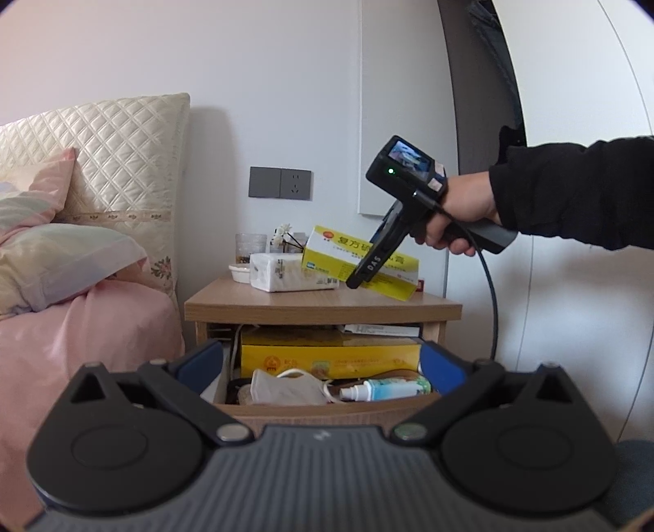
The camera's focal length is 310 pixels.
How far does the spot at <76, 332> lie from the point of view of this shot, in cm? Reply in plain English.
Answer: In camera coordinates, the spot at <76, 332> has a depth of 25.2 cm.
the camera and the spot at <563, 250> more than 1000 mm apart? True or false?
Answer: false
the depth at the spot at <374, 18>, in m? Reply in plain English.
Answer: The spot at <374, 18> sits 0.777 m from the camera.
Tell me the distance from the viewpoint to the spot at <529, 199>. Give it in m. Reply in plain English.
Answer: The z-distance from the camera to the spot at <529, 199> is 0.233 m.
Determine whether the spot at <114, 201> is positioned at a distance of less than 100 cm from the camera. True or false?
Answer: true
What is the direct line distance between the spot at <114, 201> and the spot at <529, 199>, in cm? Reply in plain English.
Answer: The straight-line distance between the spot at <114, 201> and the spot at <529, 199> is 76.6 cm.
